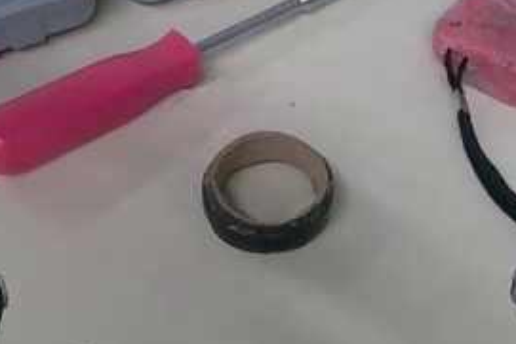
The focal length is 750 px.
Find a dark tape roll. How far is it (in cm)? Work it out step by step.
Location: (250, 234)
Edges: (202, 192), (334, 192)
Apparent span = 334 − 202 = 132 px
True span ≈ 4.3 cm
Depth = focal length × true span ÷ apparent span = 750 × 4.3 ÷ 132 = 24.4 cm
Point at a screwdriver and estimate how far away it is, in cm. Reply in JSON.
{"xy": [25, 133], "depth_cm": 25.8}
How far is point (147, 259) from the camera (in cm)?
24.8
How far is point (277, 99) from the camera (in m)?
0.287
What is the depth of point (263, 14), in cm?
30.9
